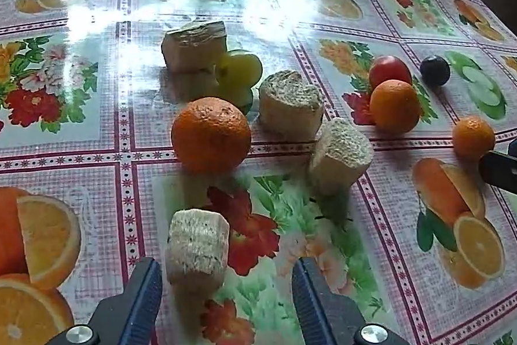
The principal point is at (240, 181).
1. How many inches is the pale beige chunk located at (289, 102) from the camera along each axis? The axes are x right, y down, z forward; give signed x, y, z.
(1.3, -1.4, 6.8)
